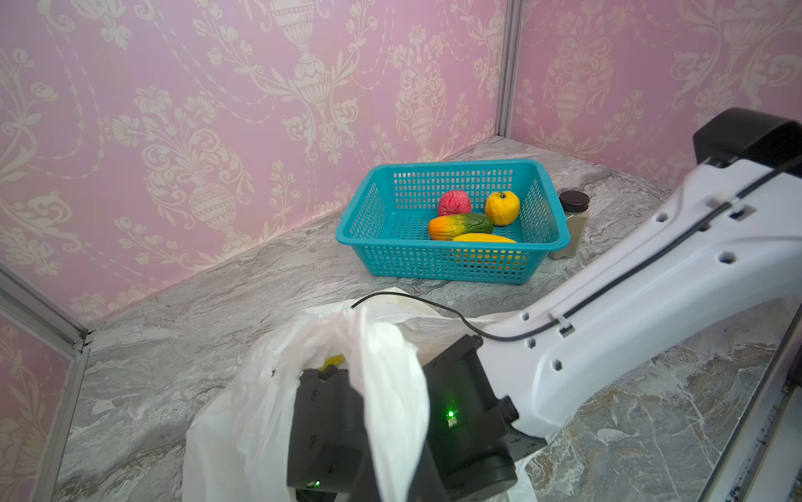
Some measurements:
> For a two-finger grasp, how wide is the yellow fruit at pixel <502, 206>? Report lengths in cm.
6.4
